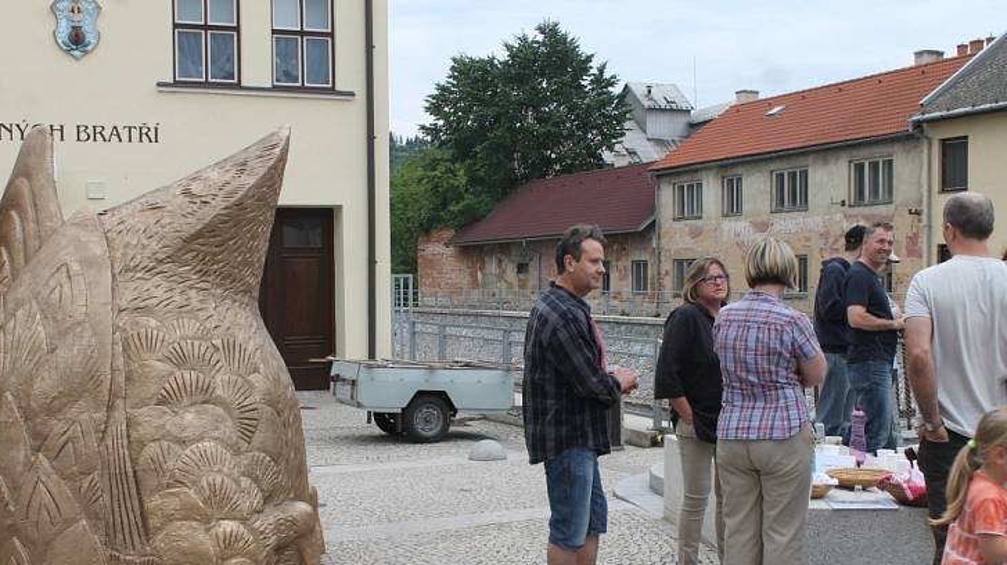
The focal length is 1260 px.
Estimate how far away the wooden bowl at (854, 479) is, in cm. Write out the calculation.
Edge pixels: (829, 476), (890, 474)
Physical size ≈ 33.1 cm
Size in pixels = √((890 − 829)² + (476 − 474)²) = 61 px
Distance = focal length × physical size / size in pixels = 1260 × 33.1 / 61 = 683.7 cm
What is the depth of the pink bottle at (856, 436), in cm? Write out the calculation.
Edge pixels: (856, 407), (858, 466)
Physical size ≈ 36.7 cm
Size in pixels = √((858 − 856)² + (466 − 407)²) = 59 px
Distance = focal length × physical size / size in pixels = 1260 × 36.7 / 59 = 783.8 cm
